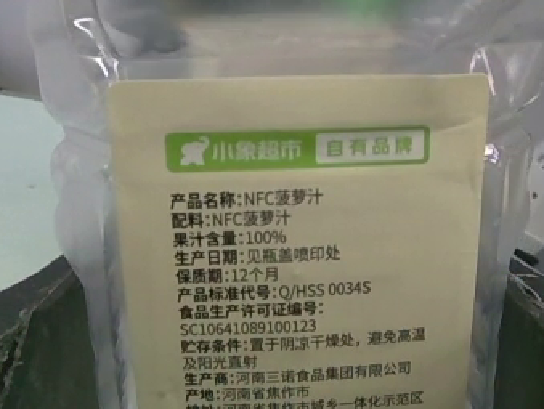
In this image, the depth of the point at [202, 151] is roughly 87 millimetres.
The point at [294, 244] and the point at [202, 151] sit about 19 millimetres from each other.
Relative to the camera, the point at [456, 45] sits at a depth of 90 millimetres.
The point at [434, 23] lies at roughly 90 millimetres from the camera.
